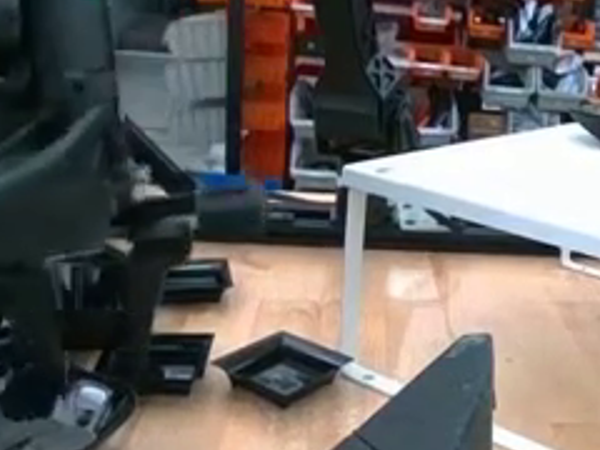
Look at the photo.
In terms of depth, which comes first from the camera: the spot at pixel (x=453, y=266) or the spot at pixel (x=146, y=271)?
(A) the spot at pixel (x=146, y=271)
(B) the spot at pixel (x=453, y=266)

(A)

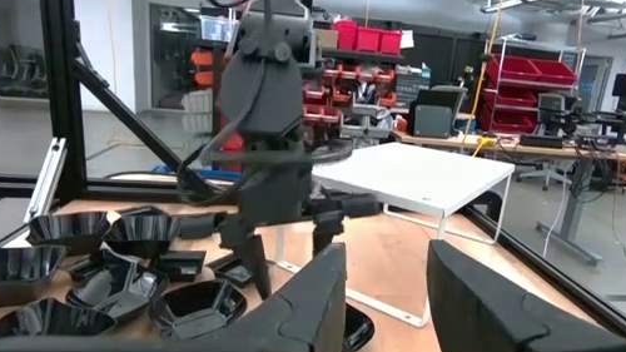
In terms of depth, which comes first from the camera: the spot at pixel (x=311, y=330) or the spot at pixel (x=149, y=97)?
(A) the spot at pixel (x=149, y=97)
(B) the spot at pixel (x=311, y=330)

(B)

